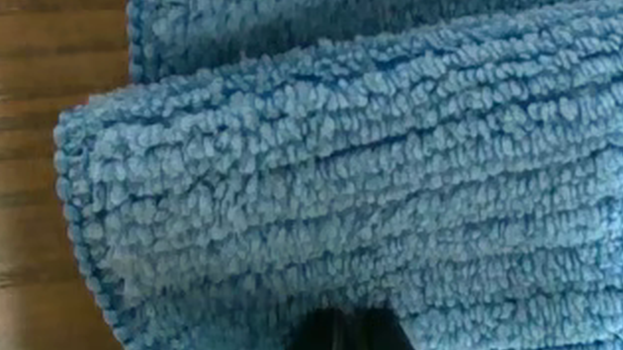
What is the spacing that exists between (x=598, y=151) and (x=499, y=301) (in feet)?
0.08

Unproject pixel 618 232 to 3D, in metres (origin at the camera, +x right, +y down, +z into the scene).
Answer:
(0.043, 0.008, 0.089)

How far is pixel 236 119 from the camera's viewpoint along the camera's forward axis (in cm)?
8.0

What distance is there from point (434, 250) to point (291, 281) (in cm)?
2.0

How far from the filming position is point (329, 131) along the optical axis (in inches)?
3.18

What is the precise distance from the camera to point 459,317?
9.1 centimetres

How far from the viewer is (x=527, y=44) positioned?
0.08m

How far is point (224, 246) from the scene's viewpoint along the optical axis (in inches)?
3.29

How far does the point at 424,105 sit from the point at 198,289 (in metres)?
0.04

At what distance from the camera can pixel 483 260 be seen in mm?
89

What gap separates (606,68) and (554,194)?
0.02 m

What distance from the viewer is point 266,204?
0.270 ft

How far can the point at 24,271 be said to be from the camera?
0.10 metres

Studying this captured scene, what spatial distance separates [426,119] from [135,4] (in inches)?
1.58

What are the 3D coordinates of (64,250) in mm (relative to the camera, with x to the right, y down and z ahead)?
(-35, 11, 95)

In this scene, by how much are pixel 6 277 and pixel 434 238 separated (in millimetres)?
61

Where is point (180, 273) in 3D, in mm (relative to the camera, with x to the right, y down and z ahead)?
(-16, 12, 84)

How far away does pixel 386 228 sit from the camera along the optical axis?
0.281 feet
